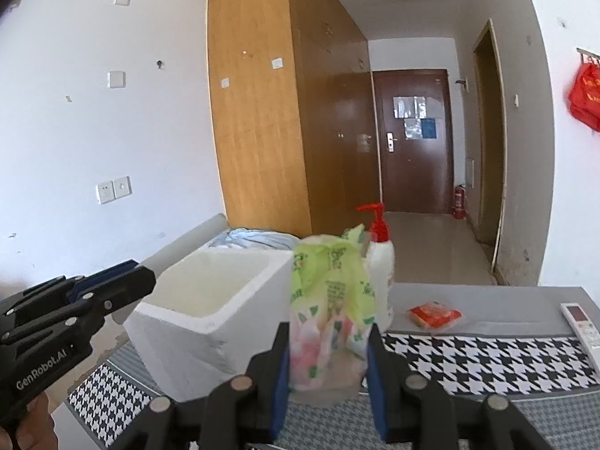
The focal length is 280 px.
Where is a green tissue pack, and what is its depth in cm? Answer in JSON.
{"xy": [327, 309], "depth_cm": 10.8}
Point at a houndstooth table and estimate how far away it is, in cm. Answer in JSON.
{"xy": [485, 358], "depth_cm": 33.1}
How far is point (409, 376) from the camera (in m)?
0.083
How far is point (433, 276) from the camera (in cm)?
206.4
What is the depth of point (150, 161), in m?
1.079
